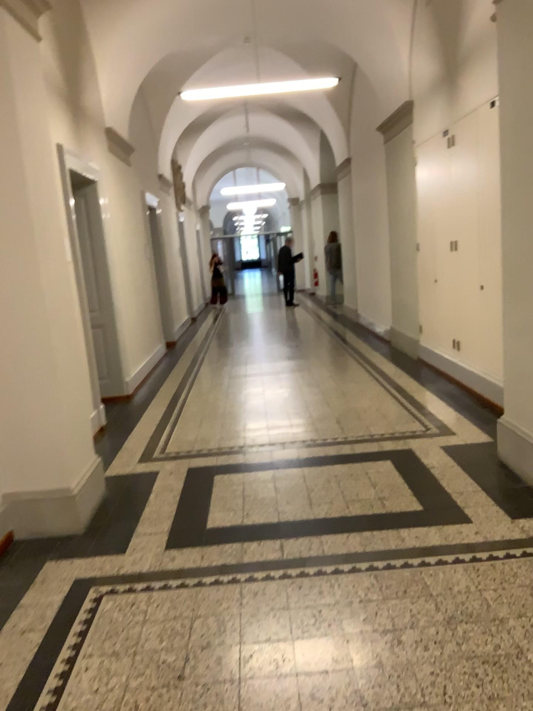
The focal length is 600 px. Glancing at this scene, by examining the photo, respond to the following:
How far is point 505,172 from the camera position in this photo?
11.3ft

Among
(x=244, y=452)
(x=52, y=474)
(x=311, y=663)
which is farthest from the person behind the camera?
(x=244, y=452)

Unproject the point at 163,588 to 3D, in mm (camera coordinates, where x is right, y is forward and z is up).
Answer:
(-471, 2707, -1067)

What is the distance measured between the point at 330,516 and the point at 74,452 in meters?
1.47

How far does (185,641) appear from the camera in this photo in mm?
2316

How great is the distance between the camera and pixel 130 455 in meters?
4.59

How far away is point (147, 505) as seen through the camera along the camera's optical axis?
365 centimetres

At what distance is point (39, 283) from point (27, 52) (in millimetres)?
1281

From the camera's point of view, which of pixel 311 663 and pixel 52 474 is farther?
pixel 52 474

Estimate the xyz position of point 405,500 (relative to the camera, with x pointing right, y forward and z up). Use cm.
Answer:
(79, 343, -84)

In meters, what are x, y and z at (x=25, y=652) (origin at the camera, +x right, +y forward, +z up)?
(-0.95, 2.33, -1.17)

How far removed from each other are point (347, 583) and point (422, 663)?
58cm

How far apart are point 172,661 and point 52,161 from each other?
2756 millimetres

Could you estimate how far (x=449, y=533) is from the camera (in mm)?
2996

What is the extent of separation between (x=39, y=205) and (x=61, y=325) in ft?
2.20

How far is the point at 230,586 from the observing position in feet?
8.79

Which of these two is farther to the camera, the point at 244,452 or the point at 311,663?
the point at 244,452

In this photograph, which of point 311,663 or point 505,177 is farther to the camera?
point 505,177

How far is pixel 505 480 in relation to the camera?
3.55 meters

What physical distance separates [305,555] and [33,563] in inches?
54.2

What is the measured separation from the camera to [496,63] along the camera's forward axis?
364cm

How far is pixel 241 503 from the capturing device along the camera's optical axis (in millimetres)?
3576

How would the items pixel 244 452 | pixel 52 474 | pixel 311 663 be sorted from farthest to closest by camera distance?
pixel 244 452
pixel 52 474
pixel 311 663
